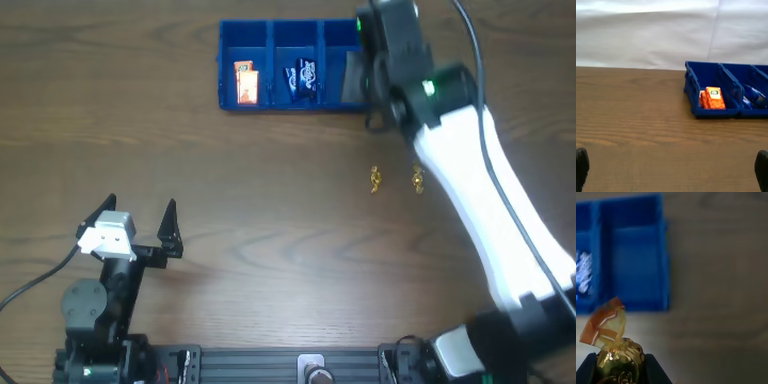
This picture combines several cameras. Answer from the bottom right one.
- the surface at (647, 221) vs the surface at (577, 274) closest: surface at (577, 274)
- real distance the surface at (678, 225) to the surface at (671, 288) (cm): 12
- closer to camera (the surface at (670, 346) vs the surface at (625, 373)): surface at (625, 373)
- distance from camera to the surface at (678, 225) (cm): 40
- lens-to-surface at (618, 281) distance (cm): 36
- the surface at (671, 288) distance from lens (cm): 37
- 3D distance between the surface at (647, 221) and the surface at (670, 346) (cm): 21
- spatial distance the surface at (618, 281) to the surface at (577, 274) (cm): 7
